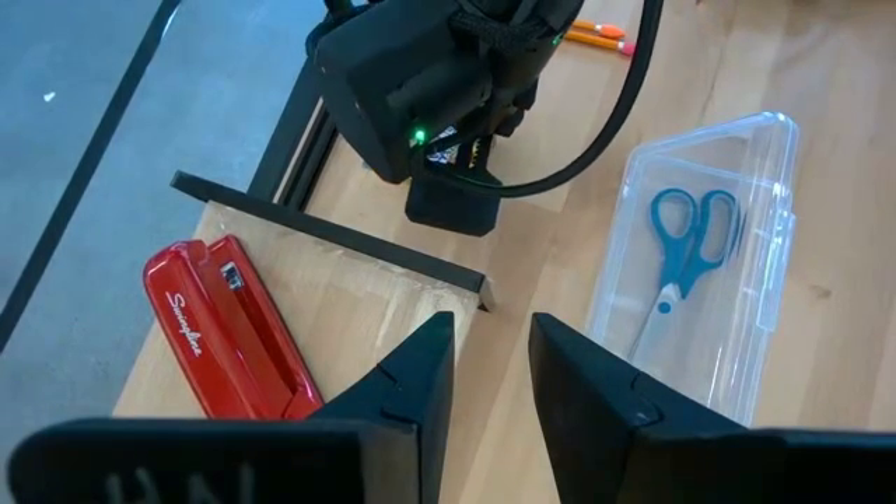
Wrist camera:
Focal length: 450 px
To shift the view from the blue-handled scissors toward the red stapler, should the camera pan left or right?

left

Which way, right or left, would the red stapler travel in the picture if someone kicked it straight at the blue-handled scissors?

right

